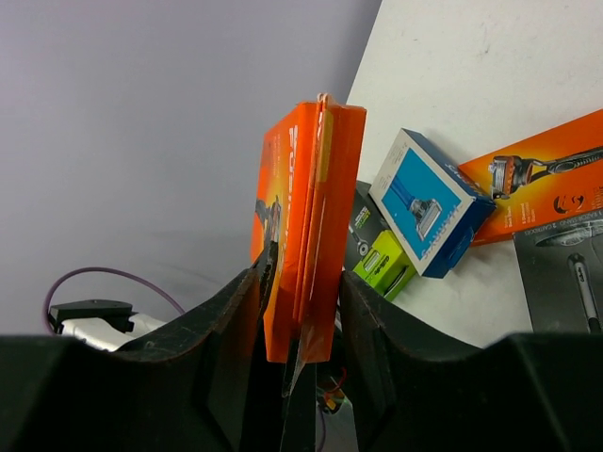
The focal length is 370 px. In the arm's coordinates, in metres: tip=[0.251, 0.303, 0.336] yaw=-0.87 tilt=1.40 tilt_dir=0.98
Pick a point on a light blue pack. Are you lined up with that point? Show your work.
Light blue pack: pixel (434, 209)
Where the gripper would land if lowered straight down: (602, 318)
Error right in the image ≈ -0.133 m
Error up in the image ≈ 0.141 m
Image right, in the arm's axes = (cos(yaw), sin(yaw)) = (cos(-0.87), sin(-0.87)) = (0.645, -0.764)
Image up, in the arm's axes = (-sin(yaw), cos(yaw)) = (0.764, 0.645)
Move = error right × image right + error up × image up = -0.133 × (0.645, -0.764) + 0.141 × (0.764, 0.645) = (0.022, 0.193) m
Target = tip + move = (0.251, 0.303) + (0.022, 0.193) = (0.273, 0.496) m
Length of the move = √(0.022² + 0.193²) = 0.194 m
Lined up (within 0.02 m)? 0.194 ≥ 0.02, so no
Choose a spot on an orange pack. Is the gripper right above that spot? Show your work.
Orange pack: pixel (543, 179)
Where the gripper would land if lowered straight down: (602, 318)
Error right in the image ≈ -0.026 m
Error up in the image ≈ 0.142 m
Image right, in the arm's axes = (cos(yaw), sin(yaw)) = (cos(-0.87), sin(-0.87)) = (0.645, -0.764)
Image up, in the arm's axes = (-sin(yaw), cos(yaw)) = (0.764, 0.645)
Move = error right × image right + error up × image up = -0.026 × (0.645, -0.764) + 0.142 × (0.764, 0.645) = (0.092, 0.111) m
Target = tip + move = (0.251, 0.303) + (0.092, 0.111) = (0.343, 0.414) m
Length of the move = √(0.092² + 0.111²) = 0.144 m
Lined up (within 0.02 m)? 0.144 ≥ 0.02, so no
